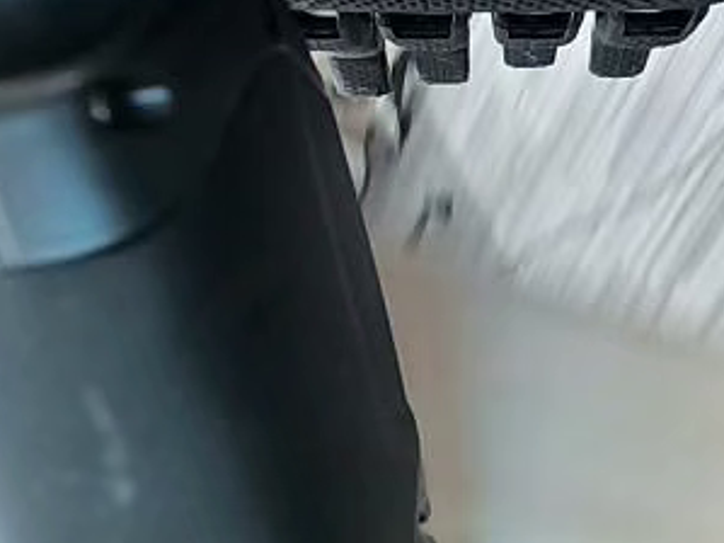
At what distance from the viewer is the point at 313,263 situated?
0.227 feet

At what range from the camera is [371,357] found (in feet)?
0.262

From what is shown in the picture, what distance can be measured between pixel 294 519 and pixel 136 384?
20mm

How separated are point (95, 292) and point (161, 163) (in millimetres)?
10

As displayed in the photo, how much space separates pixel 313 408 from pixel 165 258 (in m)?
0.021

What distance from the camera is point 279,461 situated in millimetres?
68

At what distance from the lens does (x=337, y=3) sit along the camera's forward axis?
0.073m

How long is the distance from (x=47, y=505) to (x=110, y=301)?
2.0 centimetres

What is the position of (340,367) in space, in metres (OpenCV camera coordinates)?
(-0.002, 0.009, 0.074)

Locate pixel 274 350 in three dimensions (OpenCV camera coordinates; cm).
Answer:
(-0.7, 0.7, 6.6)

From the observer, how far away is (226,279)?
0.201 feet

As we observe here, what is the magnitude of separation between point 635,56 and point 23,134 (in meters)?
0.106

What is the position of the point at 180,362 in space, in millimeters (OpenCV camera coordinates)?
(-14, 7, 61)

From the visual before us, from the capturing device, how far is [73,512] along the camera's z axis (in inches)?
2.59

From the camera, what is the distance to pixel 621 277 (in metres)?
0.207

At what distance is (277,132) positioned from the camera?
0.065m

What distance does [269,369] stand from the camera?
0.066m

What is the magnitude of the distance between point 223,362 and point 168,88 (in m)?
0.022
